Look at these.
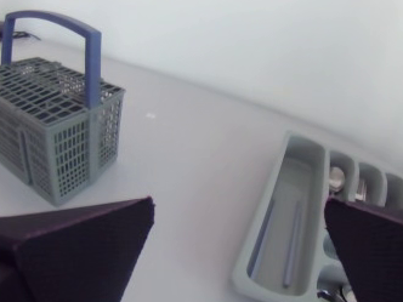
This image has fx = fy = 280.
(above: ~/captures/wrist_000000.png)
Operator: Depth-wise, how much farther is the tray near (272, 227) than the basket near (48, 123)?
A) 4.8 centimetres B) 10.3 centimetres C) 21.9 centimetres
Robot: B
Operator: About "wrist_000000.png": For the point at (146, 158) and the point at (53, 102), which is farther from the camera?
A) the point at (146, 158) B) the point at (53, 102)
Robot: A
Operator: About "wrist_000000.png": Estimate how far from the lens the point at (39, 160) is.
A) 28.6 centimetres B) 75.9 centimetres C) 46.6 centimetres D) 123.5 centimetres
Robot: A
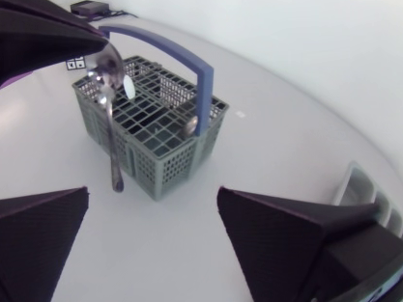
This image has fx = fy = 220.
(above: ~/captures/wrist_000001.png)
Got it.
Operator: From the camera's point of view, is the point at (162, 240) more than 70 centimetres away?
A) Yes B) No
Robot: B
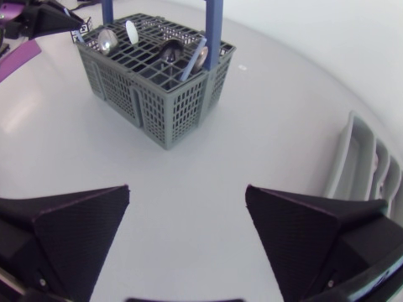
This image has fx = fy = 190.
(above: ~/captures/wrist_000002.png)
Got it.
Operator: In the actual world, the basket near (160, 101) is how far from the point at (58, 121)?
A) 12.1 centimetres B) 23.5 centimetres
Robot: B
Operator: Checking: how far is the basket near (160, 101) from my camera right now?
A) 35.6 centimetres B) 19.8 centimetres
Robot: B
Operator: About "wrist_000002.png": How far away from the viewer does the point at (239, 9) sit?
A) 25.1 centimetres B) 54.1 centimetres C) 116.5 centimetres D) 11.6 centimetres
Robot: B
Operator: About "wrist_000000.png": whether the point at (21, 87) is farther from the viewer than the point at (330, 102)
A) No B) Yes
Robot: A
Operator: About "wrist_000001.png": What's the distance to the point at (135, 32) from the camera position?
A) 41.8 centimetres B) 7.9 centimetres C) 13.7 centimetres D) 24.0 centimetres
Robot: D
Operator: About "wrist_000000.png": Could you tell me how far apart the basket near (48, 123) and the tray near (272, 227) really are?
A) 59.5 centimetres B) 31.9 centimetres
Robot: B
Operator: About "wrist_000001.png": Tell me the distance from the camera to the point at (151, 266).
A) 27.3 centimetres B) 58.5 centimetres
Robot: A
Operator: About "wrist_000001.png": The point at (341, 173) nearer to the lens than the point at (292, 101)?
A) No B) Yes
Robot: B
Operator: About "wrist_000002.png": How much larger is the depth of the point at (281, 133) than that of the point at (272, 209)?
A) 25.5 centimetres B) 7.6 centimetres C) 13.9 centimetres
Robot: A
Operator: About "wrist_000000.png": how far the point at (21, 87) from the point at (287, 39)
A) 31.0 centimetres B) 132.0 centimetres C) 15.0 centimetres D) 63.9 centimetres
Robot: D
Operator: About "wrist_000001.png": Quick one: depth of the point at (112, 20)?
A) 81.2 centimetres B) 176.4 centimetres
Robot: A
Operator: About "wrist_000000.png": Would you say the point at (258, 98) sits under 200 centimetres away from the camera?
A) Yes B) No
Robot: A
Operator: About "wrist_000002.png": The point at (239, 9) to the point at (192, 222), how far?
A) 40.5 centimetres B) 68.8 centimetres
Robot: B
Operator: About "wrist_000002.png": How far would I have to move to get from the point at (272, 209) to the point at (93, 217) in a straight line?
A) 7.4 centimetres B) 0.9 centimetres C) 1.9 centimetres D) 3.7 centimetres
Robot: A
